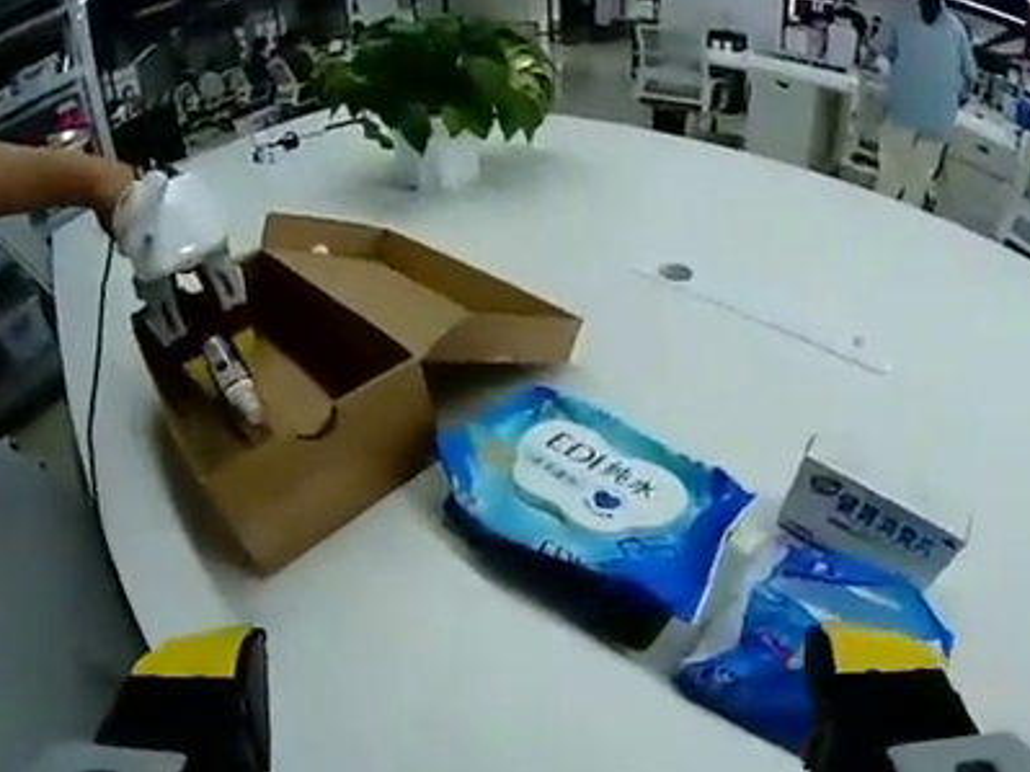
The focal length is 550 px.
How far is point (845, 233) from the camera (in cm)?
67.5
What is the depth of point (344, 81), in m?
0.69
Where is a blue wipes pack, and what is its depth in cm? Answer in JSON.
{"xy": [747, 675], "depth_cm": 22.3}
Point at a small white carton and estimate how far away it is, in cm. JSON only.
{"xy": [878, 515], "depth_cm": 26.7}
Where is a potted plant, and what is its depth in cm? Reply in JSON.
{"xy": [432, 83], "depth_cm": 67.7}
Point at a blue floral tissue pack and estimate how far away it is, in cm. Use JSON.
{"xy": [587, 509], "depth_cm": 29.4}
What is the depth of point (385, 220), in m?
0.75
